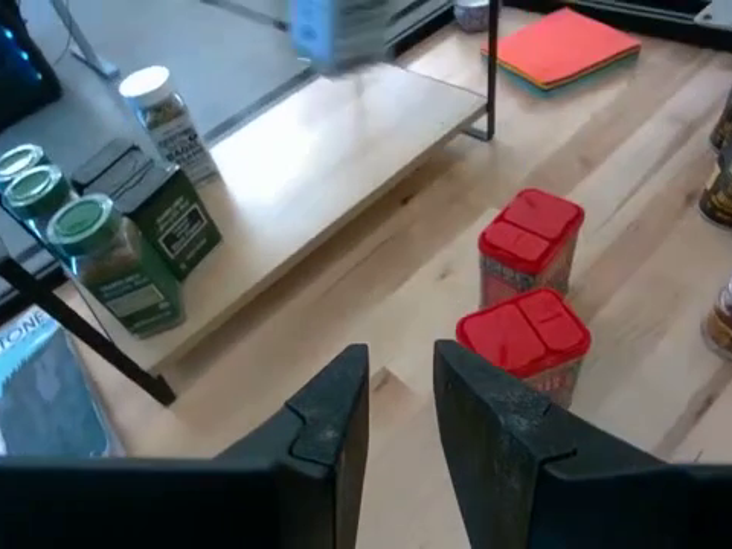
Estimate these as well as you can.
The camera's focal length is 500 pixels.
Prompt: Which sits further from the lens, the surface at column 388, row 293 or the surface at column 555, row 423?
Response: the surface at column 388, row 293

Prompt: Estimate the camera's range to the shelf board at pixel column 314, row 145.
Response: 19.4 in

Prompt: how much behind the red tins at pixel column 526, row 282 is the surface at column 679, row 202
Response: 4.0 in

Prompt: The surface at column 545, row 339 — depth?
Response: 10.7 in

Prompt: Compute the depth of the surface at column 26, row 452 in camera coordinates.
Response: 14.4 in

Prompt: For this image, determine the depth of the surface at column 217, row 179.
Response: 19.2 in

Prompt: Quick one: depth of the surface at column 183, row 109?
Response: 16.9 in

